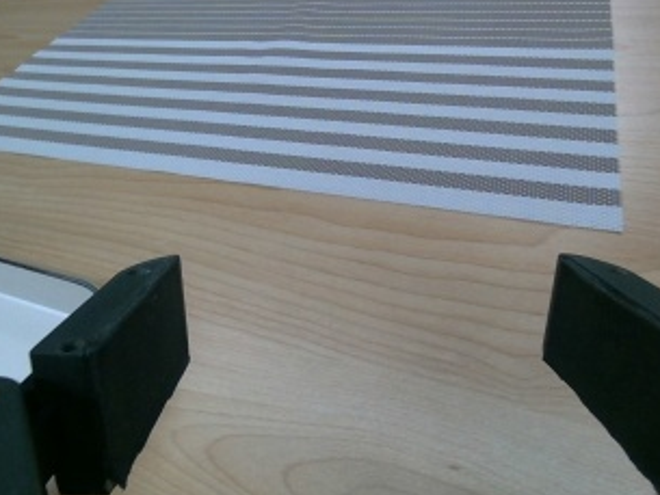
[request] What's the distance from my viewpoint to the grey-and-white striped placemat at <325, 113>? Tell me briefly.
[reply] 28.5 cm, roughly.
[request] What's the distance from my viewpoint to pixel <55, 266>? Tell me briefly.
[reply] 23.5 cm, roughly.
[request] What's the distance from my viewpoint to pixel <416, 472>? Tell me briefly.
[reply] 15.0 cm, roughly.
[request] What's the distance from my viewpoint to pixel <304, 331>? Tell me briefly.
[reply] 18.9 cm, roughly.
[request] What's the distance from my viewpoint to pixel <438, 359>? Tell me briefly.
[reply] 17.3 cm, roughly.
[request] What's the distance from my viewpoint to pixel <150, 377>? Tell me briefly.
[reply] 7.6 cm, roughly.
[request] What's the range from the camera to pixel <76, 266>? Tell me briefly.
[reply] 23.3 cm.
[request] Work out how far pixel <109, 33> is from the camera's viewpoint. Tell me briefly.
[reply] Close to 41.5 cm.
